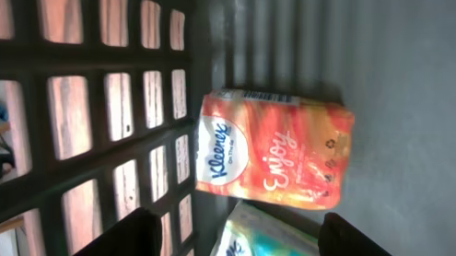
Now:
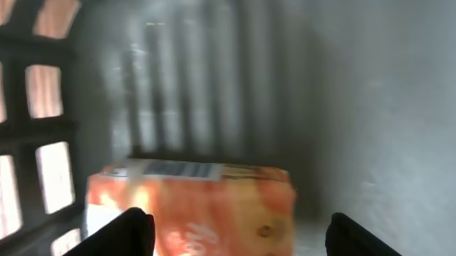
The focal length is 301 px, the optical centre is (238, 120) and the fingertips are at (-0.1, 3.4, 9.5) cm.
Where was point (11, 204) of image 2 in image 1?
[160, 107]
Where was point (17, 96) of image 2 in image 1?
[166, 31]
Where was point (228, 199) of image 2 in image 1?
[306, 118]
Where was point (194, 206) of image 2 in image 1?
[280, 122]
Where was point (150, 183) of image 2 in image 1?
[249, 104]
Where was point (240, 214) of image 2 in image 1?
[313, 129]
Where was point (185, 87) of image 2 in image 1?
[273, 38]
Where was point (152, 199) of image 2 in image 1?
[250, 114]
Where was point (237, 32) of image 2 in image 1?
out of view
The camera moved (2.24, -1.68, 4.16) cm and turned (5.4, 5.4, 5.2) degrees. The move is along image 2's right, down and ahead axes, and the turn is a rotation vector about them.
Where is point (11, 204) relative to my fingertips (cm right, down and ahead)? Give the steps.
In image 1: (160, 107)
Lens distortion: small
Without the rotation = (160, 107) rotated by (-5.4, -5.4, -5.2) degrees = (129, 144)
Disparity in x = 129 - 11 = 118 px
Pixels from centre = 129 - 238 = -109 px
Depth = (focal length * move right - pixels from centre * move ahead) / disparity = (301 * 2.24 - (-109) * 4.16) / 118 = (674.24 - (-453.44)) / 118 = 1127.68 / 118 = 9.6 cm
Right of the camera = (x - centre x) * depth / focal length = (11 - 238) * 9.6 / 301 = -7.2 cm
Down from the camera = (y - centre y) * depth / focal length = (204 - 120) * 9.6 / 301 = 2.7 cm
Offset = (right, down, depth) - fingertips = (-7.2, 2.7, 9.6) - (-0.1, 3.4, 9.5) = (-7.1, -0.7, 0.1) cm
Between the fingers? no
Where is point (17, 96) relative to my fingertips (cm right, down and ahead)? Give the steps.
In image 1: (166, 31)
Lens distortion: small
Without the rotation = (166, 31) rotated by (-5.4, -5.4, -5.2) degrees = (131, 67)
Disparity in x = 131 - 17 = 114 px
Pixels from centre = 131 - 238 = -107 px
Depth = (focal length * move right - pixels from centre * move ahead) / disparity = (301 * 2.24 - (-107) * 4.16) / 114 = (674.24 - (-445.12)) / 114 = 1119.36 / 114 = 9.8 cm
Right of the camera = (x - centre x) * depth / focal length = (17 - 238) * 9.8 / 301 = -7.2 cm
Down from the camera = (y - centre y) * depth / focal length = (96 - 120) * 9.8 / 301 = -0.8 cm
Offset = (right, down, depth) - fingertips = (-7.2, -0.8, 9.8) - (-0.1, 3.4, 9.5) = (-7.1, -4.2, 0.3) cm
Between the fingers? no
